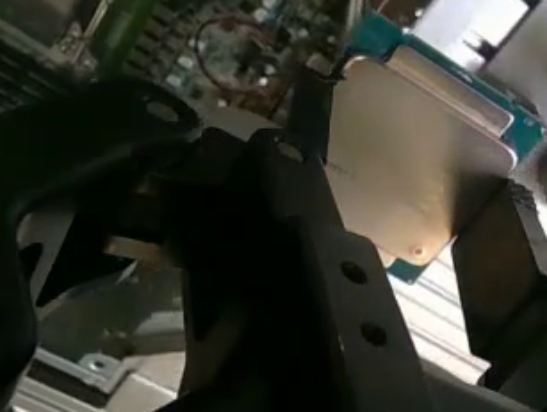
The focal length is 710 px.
The cpu @ [414, 159] and the spot at [298, 98] are 2.7 cm apart.
From the lens, the cpu @ [414, 159] is about 14.4 cm away.
Seen from the camera, the spot at [86, 309] lies at a depth of 37.3 cm.
Along the camera's viewing axis, the spot at [462, 234] is 15.2 cm out.
The estimated depth of the spot at [298, 98] from the camera is 13.8 cm.
In this photo, of the spot at [314, 95] and the spot at [104, 125], the one closer to the camera is the spot at [104, 125].
The distance between the camera and the spot at [278, 179] comes out to 10.2 cm.
